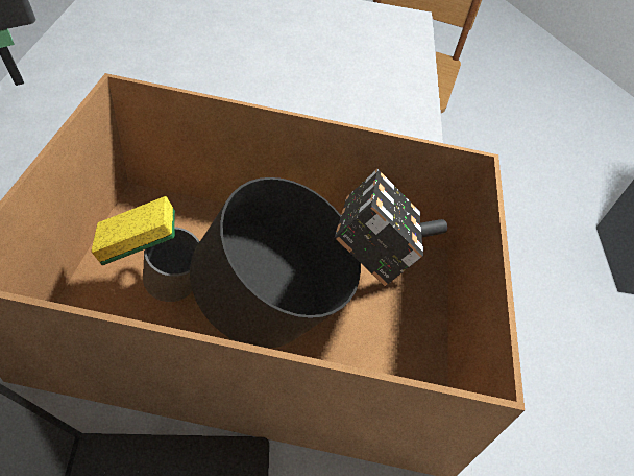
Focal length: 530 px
Operator: Give me the range from the camera to the mug located at <170, 262>. No need to be exact.
Robot: 786 mm
Operator: I want to know how far the sponge located at <133, 231> is from the camera. No need to be exact.
Robot: 681 mm
Operator: What depth would a depth sensor at the camera report for the pot located at <275, 263>? No need to be exact.
Robot: 774 mm
Operator: Which is the more distant of the box located at <381, 229> and the spot at pixel <251, 243>?
Robot: the spot at pixel <251, 243>
Operator: Distance of the spot at pixel <317, 432> from the lens? No need to be exact.
Robot: 641 mm
Operator: Less than 300 mm from the camera: is that where the spot at pixel <430, 182> is? Write 1 for yes and 0 for no.
Robot: 0
Operator: How much extra distance from the camera does the spot at pixel <153, 73> have compared with the spot at pixel <118, 433>? No need to be exact.
Robot: 516 mm
Operator: Nearer to camera: the spot at pixel <83, 227>, or the spot at pixel <578, 230>?
Robot: the spot at pixel <83, 227>
